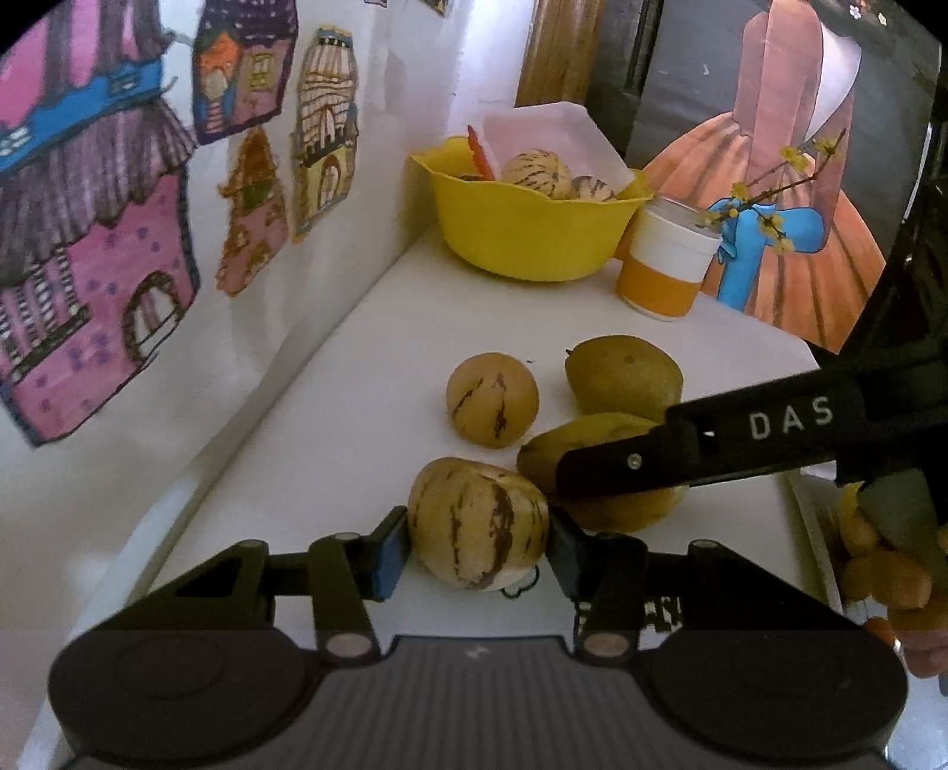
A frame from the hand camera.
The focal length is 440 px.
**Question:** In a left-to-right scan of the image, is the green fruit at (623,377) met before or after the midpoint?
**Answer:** after

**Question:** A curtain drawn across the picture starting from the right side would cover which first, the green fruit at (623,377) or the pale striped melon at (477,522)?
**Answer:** the green fruit

